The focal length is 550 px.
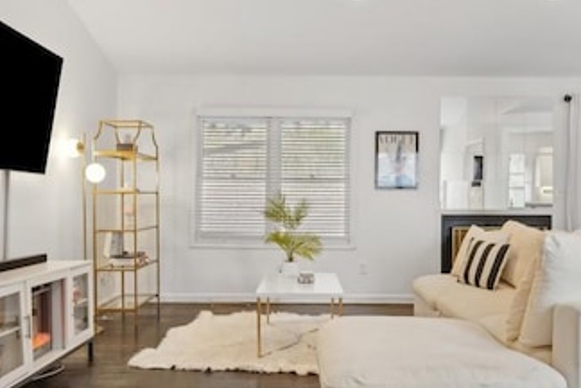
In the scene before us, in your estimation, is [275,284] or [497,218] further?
[497,218]

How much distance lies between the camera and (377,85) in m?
5.67

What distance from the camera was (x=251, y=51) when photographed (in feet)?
17.3

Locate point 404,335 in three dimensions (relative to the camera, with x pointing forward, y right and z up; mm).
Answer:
(2462, 522, -640)

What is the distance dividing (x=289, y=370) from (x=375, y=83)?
334 centimetres

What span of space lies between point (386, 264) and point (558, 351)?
3585 millimetres

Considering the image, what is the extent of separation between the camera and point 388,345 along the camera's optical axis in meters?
2.28

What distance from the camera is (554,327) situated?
83.6 inches

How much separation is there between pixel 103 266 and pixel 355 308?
7.89 feet

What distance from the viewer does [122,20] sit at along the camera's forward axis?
4826 millimetres

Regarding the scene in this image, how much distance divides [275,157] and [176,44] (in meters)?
1.46

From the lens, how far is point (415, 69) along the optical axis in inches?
216

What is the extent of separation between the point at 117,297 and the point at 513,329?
4033 mm

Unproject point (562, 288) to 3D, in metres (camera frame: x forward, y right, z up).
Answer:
(2.17, 1.10, -0.38)

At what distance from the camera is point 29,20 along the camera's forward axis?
400 centimetres

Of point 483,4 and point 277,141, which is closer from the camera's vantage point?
point 483,4

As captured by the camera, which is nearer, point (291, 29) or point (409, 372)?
point (409, 372)

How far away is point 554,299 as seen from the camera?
218cm

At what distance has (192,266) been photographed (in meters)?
5.71

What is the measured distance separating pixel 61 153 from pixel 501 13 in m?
3.81

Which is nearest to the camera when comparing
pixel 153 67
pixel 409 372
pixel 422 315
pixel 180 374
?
pixel 409 372

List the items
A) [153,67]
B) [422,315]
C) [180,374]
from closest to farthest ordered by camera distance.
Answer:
[180,374] < [422,315] < [153,67]

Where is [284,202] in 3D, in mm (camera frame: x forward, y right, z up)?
(5543, -54, -82)
